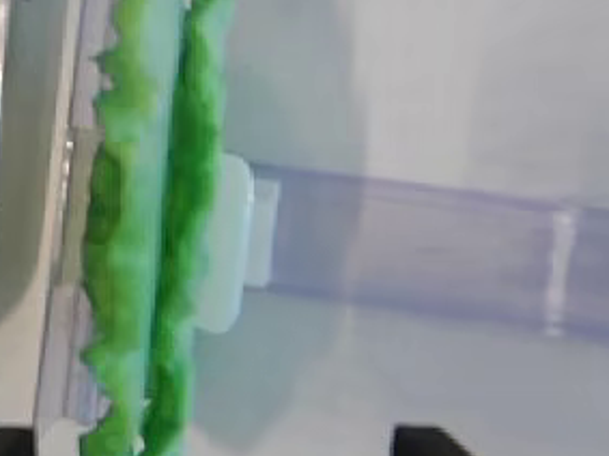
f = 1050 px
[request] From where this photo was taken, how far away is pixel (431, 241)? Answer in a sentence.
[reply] The distance from the camera to pixel (431, 241) comes out to 27.8 cm.
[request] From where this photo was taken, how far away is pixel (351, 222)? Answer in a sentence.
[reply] The distance from the camera to pixel (351, 222) comes out to 27.8 cm.
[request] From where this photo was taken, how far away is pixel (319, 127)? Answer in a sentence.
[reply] The distance from the camera to pixel (319, 127) comes out to 27.7 cm.
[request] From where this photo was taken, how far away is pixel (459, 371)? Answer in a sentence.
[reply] The distance from the camera to pixel (459, 371) comes out to 27.9 cm.
